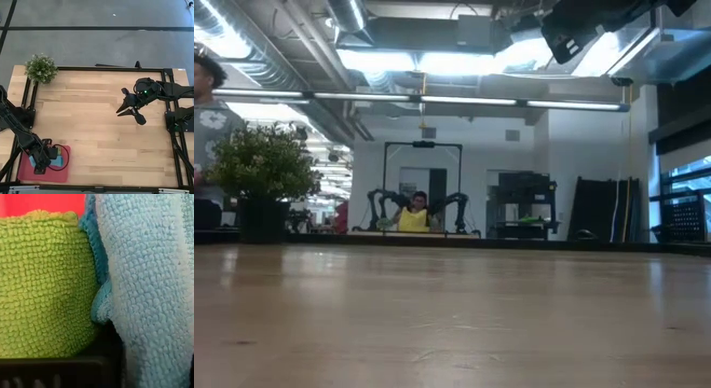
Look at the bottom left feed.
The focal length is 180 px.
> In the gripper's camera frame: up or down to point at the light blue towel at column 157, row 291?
up
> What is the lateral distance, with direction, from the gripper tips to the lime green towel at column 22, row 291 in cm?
left by 4.9 cm
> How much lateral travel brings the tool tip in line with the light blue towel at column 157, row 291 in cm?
right by 0.3 cm
